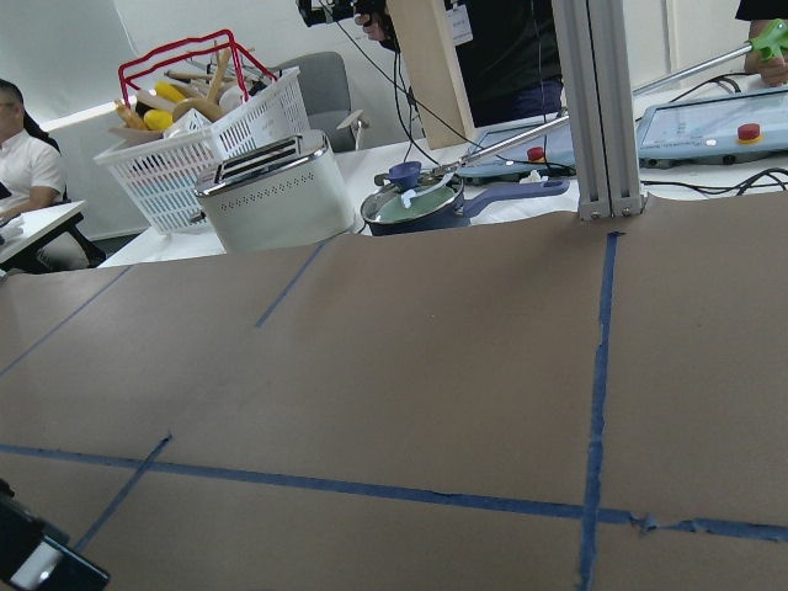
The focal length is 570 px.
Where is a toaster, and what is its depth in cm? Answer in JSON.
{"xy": [277, 196], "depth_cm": 96.5}
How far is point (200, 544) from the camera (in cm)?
44.0
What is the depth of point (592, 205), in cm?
62.9
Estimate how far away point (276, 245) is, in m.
1.006
